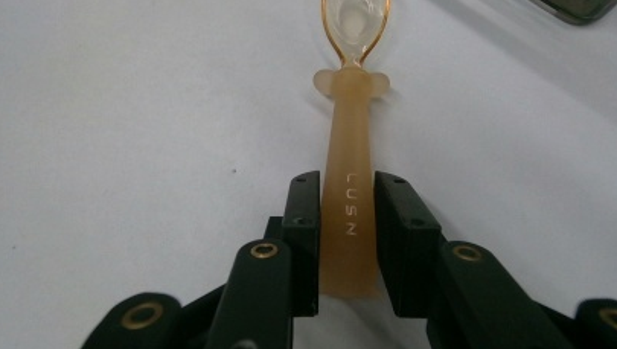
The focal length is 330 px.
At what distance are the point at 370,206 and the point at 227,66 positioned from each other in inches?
3.38

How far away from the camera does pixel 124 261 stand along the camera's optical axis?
109mm

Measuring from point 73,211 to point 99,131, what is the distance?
0.101 feet

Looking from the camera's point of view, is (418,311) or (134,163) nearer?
(418,311)

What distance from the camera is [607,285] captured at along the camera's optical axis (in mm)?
99

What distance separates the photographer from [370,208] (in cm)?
8.4

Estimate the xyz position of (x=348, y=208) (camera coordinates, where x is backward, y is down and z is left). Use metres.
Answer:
(-0.083, 0.008, -0.010)

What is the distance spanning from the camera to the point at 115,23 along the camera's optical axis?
144 millimetres

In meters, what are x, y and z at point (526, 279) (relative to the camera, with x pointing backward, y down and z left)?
(-0.102, 0.033, -0.068)

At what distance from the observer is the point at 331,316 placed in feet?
0.329

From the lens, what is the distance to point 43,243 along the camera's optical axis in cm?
11.3

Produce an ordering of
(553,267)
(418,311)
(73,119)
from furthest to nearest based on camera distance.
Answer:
(73,119)
(553,267)
(418,311)

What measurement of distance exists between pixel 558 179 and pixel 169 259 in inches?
5.25

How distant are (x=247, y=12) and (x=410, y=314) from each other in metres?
0.131

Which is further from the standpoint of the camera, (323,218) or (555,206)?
(555,206)

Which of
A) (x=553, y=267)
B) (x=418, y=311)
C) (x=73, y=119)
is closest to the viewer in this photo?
(x=418, y=311)

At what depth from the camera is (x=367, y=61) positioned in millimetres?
121

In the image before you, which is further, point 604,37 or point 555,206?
point 604,37

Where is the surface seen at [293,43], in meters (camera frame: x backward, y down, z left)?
(-0.135, -0.054, 0.006)

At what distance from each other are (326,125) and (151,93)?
0.232 feet

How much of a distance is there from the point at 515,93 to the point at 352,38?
66mm

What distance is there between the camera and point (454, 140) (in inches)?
4.64

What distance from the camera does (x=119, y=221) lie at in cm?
11.4
